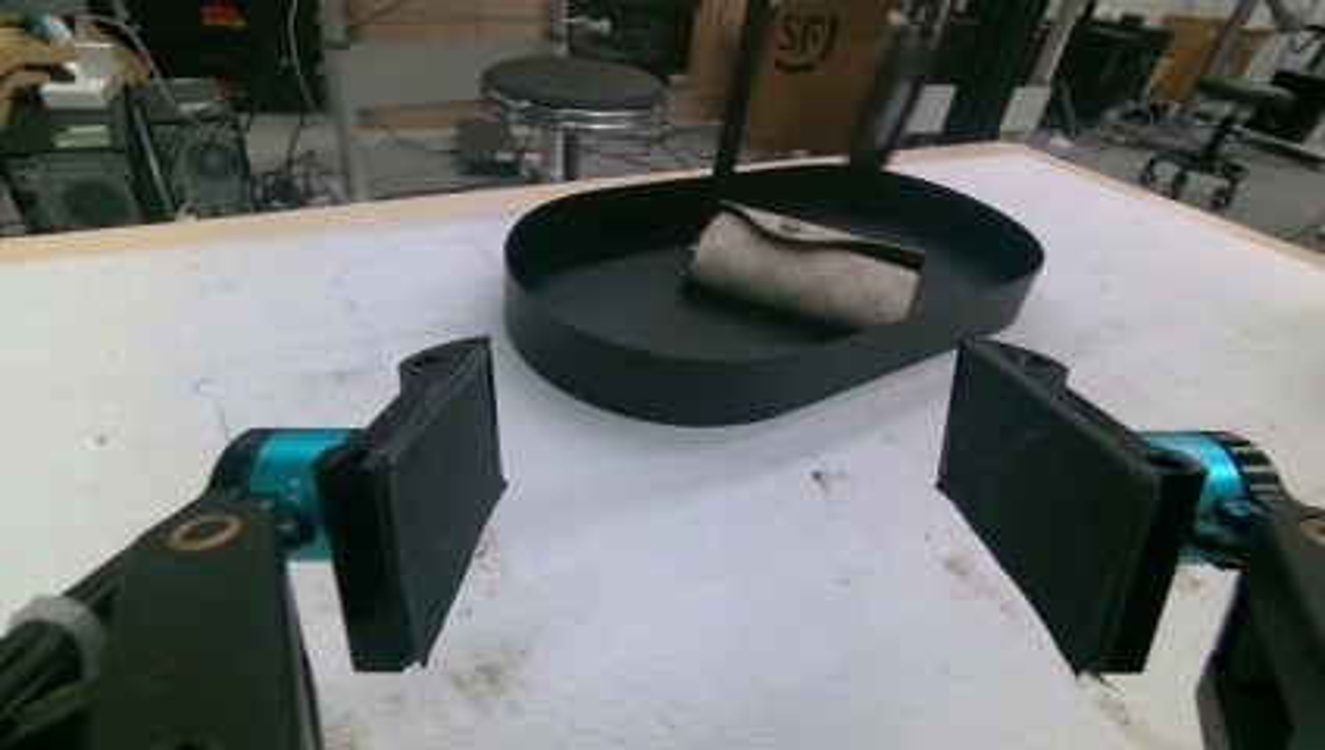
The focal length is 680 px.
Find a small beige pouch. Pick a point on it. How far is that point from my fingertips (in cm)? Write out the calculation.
Where the fingertips would meet: at (724, 413), depth ≈ 11.2 cm
Small beige pouch: at (779, 260), depth ≈ 31.7 cm
Forward = object depth − fingertip depth = 31.7 − 11.2 = 20.5 cm
Right of the fingertips ≈ 4.6 cm
Down from the fingertips ≈ -5.9 cm
Distance = √(forward² + right² + down²) = √(20.5² + 4.6² + (-5.9)²) = 21.8 cm
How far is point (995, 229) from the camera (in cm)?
39.4
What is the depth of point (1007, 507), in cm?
9.2
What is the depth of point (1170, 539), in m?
0.069
